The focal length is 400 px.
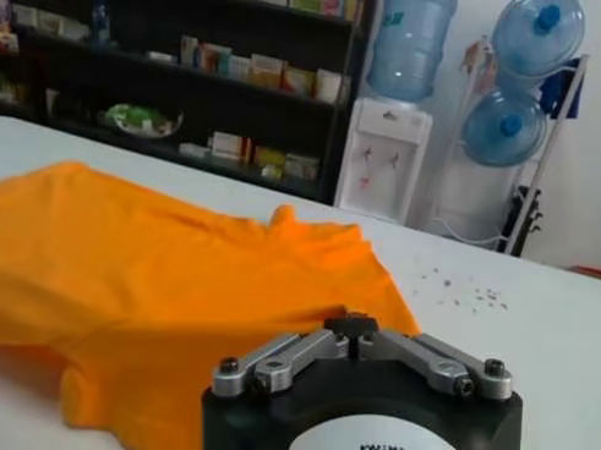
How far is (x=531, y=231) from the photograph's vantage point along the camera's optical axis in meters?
1.695

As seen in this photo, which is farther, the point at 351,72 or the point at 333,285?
the point at 351,72

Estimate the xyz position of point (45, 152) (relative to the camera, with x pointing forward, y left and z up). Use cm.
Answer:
(67.3, 40.9, 11.7)

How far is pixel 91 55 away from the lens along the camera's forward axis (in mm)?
2114

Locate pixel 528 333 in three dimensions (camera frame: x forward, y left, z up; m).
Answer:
(0.417, -0.248, -0.118)

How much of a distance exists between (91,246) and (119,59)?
1.974 meters

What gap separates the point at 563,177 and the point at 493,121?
0.639m

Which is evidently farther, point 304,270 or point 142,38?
point 142,38

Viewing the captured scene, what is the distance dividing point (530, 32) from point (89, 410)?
1.469m

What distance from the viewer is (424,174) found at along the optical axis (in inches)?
73.86

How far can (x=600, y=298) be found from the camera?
1.696ft

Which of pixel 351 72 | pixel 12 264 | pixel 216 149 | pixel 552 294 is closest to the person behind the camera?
pixel 12 264

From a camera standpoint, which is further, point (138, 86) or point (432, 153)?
point (138, 86)

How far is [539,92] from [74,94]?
220.0cm

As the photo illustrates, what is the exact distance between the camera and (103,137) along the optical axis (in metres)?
1.917

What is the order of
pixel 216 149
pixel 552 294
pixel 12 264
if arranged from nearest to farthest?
pixel 12 264, pixel 552 294, pixel 216 149

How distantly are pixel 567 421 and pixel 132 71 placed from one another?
7.443 ft

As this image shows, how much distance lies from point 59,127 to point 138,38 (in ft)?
1.891

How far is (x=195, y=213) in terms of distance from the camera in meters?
0.536

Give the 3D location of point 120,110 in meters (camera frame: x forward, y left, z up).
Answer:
(1.937, 0.838, 0.536)

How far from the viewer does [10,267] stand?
37.7 centimetres

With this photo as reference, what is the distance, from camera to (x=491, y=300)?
1.544 ft

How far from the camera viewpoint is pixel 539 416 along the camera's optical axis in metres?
0.311
